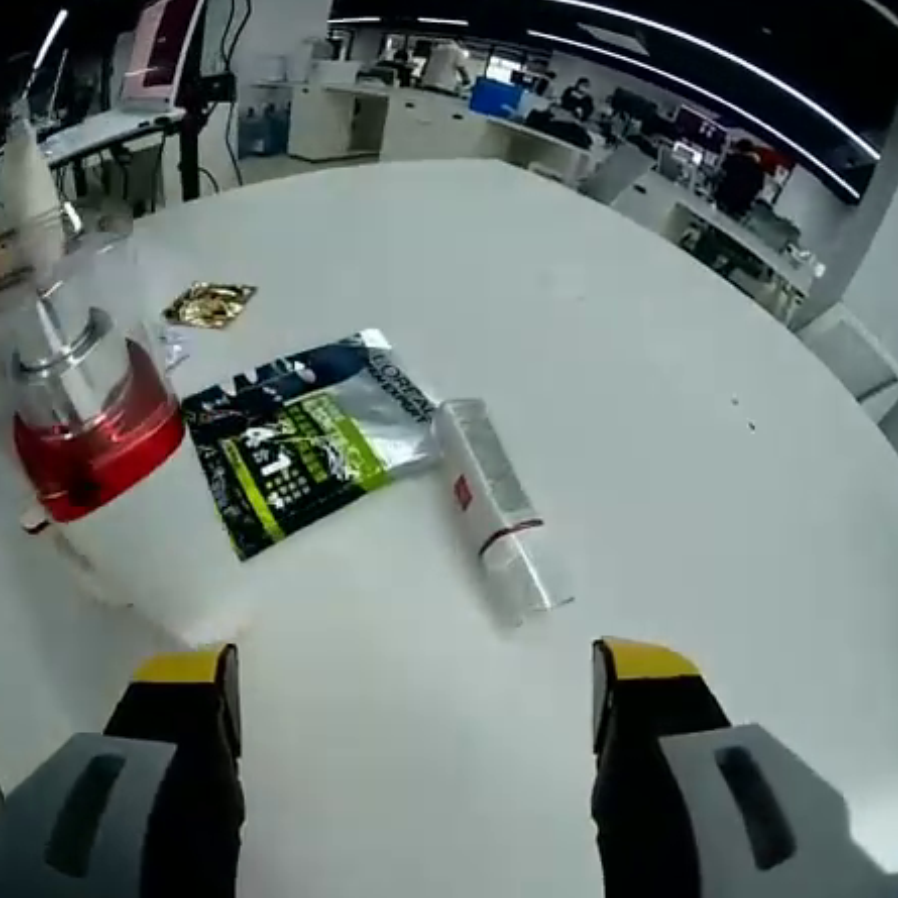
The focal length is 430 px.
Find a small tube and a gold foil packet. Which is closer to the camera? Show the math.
Small tube: at (501, 523), depth ≈ 18.8 cm
Gold foil packet: at (210, 305), depth ≈ 29.7 cm
Comparison: 18.8 < 29.7
Answer: small tube
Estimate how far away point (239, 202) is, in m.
0.450
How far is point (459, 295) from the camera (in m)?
0.361
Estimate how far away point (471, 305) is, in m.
0.352
